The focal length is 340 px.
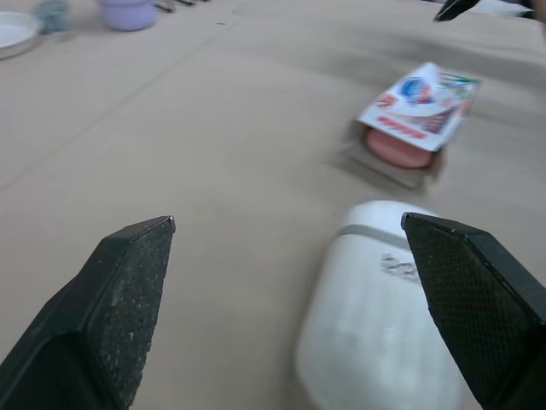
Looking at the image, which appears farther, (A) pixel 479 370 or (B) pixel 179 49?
(B) pixel 179 49

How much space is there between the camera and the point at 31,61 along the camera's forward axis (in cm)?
34.2

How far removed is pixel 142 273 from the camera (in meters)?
0.076

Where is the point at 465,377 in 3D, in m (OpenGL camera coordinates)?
(0.043, -0.038, -0.074)

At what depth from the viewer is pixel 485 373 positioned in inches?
2.64

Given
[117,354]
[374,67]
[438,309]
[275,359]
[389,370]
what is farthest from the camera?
[374,67]

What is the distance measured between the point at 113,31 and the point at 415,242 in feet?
1.426

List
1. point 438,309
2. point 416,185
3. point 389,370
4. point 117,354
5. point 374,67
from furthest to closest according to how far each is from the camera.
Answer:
point 374,67 > point 416,185 > point 389,370 > point 438,309 > point 117,354

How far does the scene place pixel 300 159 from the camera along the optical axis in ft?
0.825

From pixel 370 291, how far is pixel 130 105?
256 mm

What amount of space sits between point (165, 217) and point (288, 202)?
0.133 m

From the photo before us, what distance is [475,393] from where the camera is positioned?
7.1cm

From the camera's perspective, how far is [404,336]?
0.127 metres

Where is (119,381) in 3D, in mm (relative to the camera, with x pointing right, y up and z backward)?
(-29, -33, -63)

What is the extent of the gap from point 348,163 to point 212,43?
9.31 inches

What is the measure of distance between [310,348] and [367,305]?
29 mm

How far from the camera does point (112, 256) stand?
68 mm

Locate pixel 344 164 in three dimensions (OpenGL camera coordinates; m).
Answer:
(0.053, 0.030, -0.251)

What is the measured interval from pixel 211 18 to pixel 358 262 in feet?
1.352

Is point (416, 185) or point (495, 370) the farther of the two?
point (416, 185)

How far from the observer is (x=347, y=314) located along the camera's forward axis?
0.133 m

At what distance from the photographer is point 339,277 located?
0.479 ft

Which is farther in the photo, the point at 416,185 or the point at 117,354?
the point at 416,185
